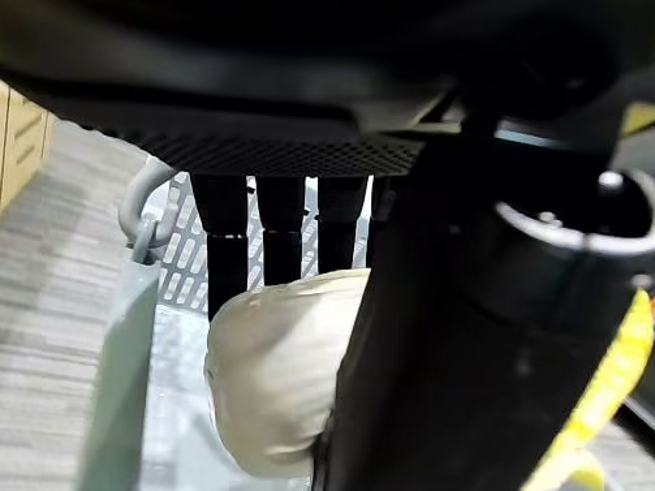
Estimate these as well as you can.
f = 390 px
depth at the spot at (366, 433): 7.5 centimeters
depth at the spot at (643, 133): 8.8 centimeters
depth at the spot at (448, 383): 6.3 centimeters
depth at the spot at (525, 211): 5.6 centimeters
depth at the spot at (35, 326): 90.0 centimeters
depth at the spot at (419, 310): 6.2 centimeters
